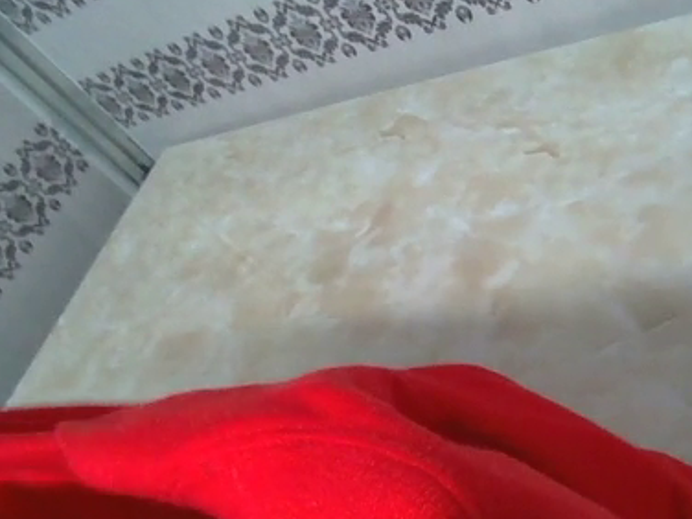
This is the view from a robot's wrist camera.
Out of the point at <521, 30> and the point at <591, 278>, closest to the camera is the point at <591, 278>.
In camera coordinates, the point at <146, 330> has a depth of 26 inches.
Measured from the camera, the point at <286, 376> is 20 inches away.
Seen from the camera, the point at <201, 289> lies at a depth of 25 inches.
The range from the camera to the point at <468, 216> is 19 inches.
